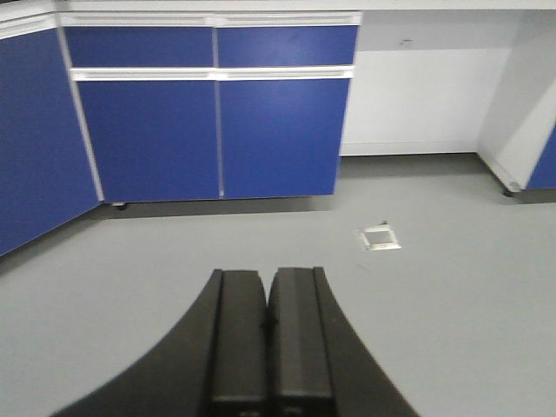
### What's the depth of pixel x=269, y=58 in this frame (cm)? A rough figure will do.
Roughly 119 cm.

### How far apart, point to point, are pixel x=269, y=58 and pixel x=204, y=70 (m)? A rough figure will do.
It comes to 0.18 m.

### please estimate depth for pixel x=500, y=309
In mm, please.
Roughly 1191 mm from the viewpoint.

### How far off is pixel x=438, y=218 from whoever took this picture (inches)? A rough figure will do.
Estimated at 60 in.

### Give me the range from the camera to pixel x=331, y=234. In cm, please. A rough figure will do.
I'd estimate 144 cm.

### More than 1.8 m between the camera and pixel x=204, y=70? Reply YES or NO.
NO.

